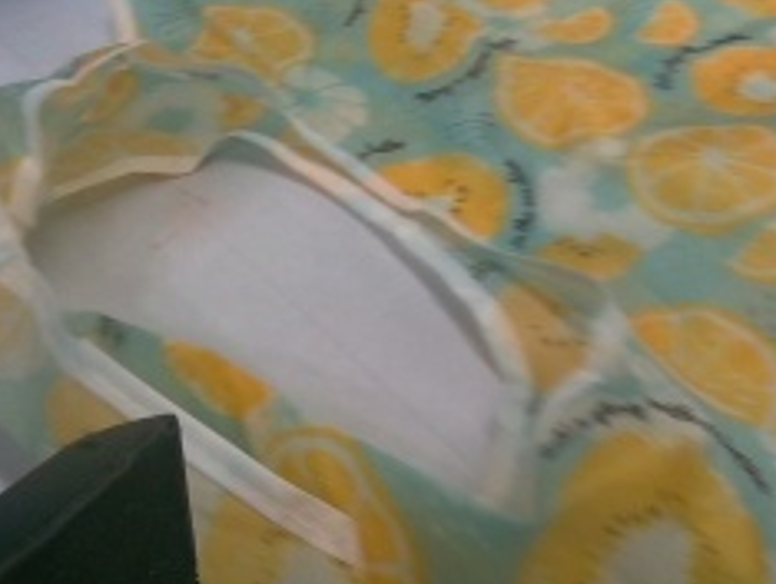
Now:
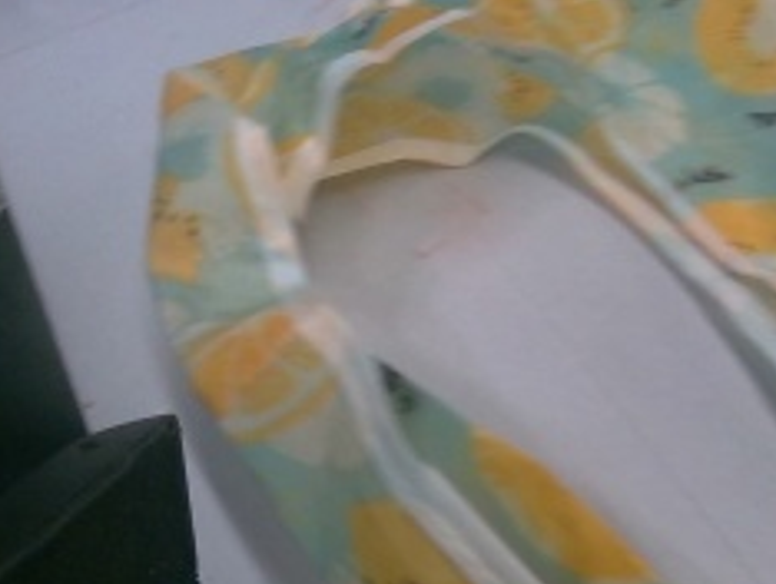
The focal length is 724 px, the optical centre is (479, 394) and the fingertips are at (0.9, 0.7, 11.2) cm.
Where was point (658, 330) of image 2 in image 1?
[349, 265]
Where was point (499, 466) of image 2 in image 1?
[186, 363]
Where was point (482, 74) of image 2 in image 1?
[202, 101]
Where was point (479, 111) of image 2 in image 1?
[200, 129]
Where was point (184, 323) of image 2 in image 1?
out of view
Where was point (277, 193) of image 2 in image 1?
out of view
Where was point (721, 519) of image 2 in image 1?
[402, 390]
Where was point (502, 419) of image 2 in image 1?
[212, 344]
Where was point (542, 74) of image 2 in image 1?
[240, 89]
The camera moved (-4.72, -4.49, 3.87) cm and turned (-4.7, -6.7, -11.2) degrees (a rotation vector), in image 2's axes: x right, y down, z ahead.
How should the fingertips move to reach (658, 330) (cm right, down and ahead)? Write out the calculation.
In image 1: (349, 265)
Lens distortion: small
Without the rotation = (349, 265) rotated by (4.7, 6.7, 11.2) degrees = (466, 190)
Parallax in x = 466 - 658 = -192 px
Pixels from centre = 466 - 479 = -13 px
Depth = (focal length * move right - pixels from centre * move ahead) / parallax = (724 * (-4.72) - (-13) * 3.87) / (-192) = (-3417.28 - (-50.31)) / (-192) = -3366.97 / (-192) = 17.5 cm
Right of the camera = (x - centre x) * depth / focal length = (658 - 479) * 17.5 / 724 = 4.3 cm
Down from the camera = (y - centre y) * depth / focal length = (330 - 394) * 17.5 / 724 = -1.5 cm
From the fingertips = (right, down, depth) - fingertips = (4.3, -1.5, 17.5) - (0.9, 0.7, 11.2) = (3.4, -2.2, 6.3) cm
Between the fingers? no
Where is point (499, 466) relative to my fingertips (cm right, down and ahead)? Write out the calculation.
In image 1: (186, 363)
Lens distortion: small
Without the rotation = (186, 363) rotated by (4.7, 6.7, 11.2) degrees = (294, 259)
Parallax in y = 259 - 466 = -207 px
Pixels from centre = 259 - 394 = -135 px
Depth = (focal length * move down - pixels from centre * move ahead) / parallax = (724 * (-4.49) - (-135) * 3.87) / (-207) = (-3250.76 - (-522.45)) / (-207) = -2728.31 / (-207) = 13.2 cm
Right of the camera = (x - centre x) * depth / focal length = (499 - 479) * 13.2 / 724 = 0.4 cm
Down from the camera = (y - centre y) * depth / focal length = (466 - 394) * 13.2 / 724 = 1.3 cm
From the fingertips = (right, down, depth) - fingertips = (0.4, 1.3, 13.2) - (0.9, 0.7, 11.2) = (-0.5, 0.6, 2.0) cm
Between the fingers? no
